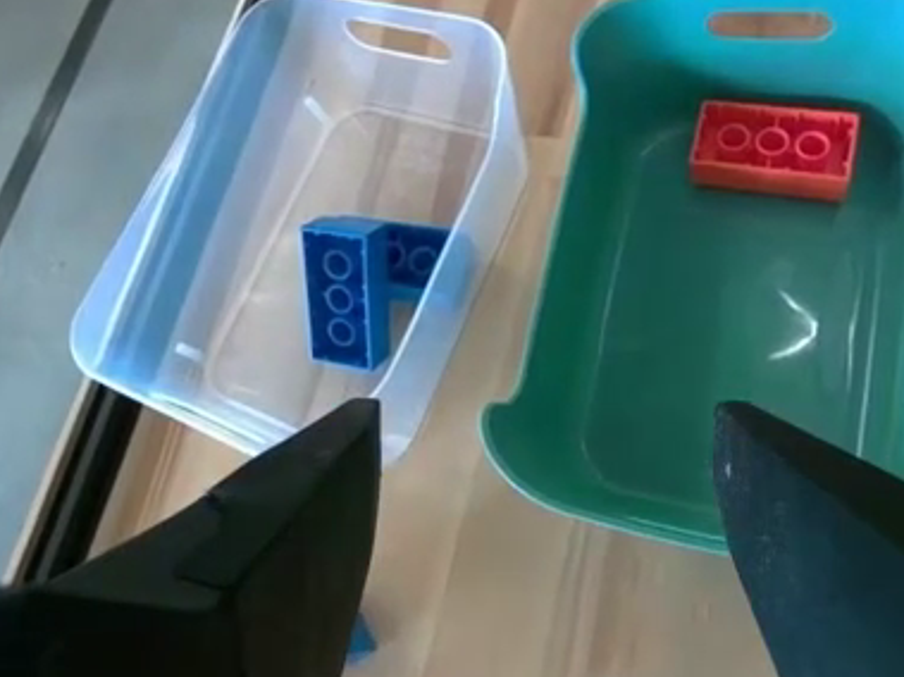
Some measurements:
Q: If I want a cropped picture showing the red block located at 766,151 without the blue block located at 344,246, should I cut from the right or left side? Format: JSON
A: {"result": "left"}
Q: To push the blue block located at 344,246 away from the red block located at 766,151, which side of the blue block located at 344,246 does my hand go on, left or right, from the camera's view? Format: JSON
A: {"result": "right"}
